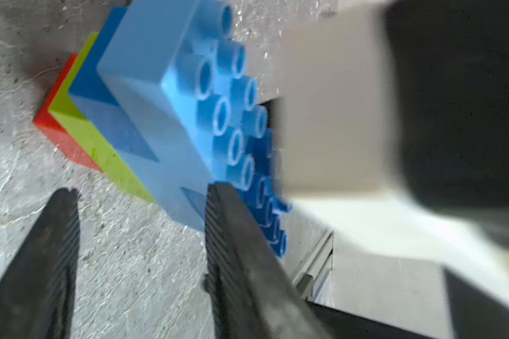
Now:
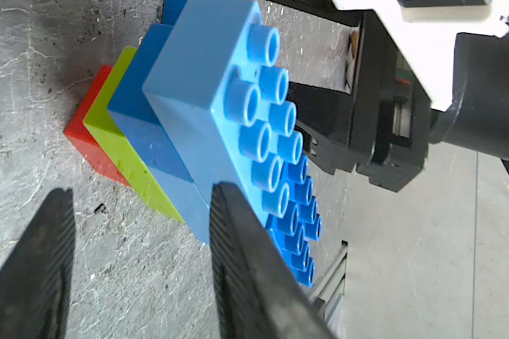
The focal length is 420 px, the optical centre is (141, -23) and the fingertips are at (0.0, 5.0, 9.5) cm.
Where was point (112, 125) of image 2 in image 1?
[75, 110]
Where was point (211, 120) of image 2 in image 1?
[164, 96]
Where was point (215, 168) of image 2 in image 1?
[176, 145]
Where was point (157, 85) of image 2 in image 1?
[111, 65]
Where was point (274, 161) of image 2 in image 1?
[234, 134]
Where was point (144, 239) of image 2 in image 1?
[123, 224]
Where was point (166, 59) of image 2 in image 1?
[121, 39]
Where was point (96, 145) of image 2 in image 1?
[65, 132]
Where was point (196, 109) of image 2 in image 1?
[150, 85]
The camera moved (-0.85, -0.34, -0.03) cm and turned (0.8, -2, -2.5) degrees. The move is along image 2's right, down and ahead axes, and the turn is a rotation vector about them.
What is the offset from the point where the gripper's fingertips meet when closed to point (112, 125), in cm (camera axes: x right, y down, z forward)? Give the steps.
Match in image 1: (75, 110)
Lens distortion: small
Without the rotation = (75, 110) rotated by (-0.8, 2, 2.5) degrees = (84, 113)
Shift in x = 84 − 112 = -28 px
Pixels from centre = 84 − 141 = -57 px
Depth = (focal length × move right − pixels from centre × move ahead) / shift = (420 × (-0.85) − (-57) × (-0.03)) / (-28) = (-357 − 1.71) / (-28) = -358.71 / (-28) = 12.8 cm
Right of the camera ≈ -0.9 cm
Down from the camera ≈ 4.2 cm
Offset = (right, down, depth) − fingertips = (-0.9, 4.2, 12.8) − (0.0, 5.0, 9.5) = (-0.9, -0.8, 3.3) cm
Would the fingertips close on that exact spot? no
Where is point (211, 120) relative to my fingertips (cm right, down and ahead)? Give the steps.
Match in image 1: (164, 96)
Lens distortion: small
Without the rotation = (164, 96) rotated by (-0.8, 2, 2.5) degrees = (173, 104)
Shift in x = 173 − 211 = -38 px
Pixels from centre = 173 − 141 = 32 px
Depth = (focal length × move right − pixels from centre × move ahead) / shift = (420 × (-0.85) − 32 × (-0.03)) / (-38) = (-357 − (-0.96)) / (-38) = -356.04 / (-38) = 9.4 cm
Right of the camera ≈ 1.6 cm
Down from the camera ≈ 3.0 cm
Offset = (right, down, depth) − fingertips = (1.6, 3.0, 9.4) − (0.0, 5.0, 9.5) = (1.6, -2.0, -0.1) cm
Would the fingertips close on that exact spot? no
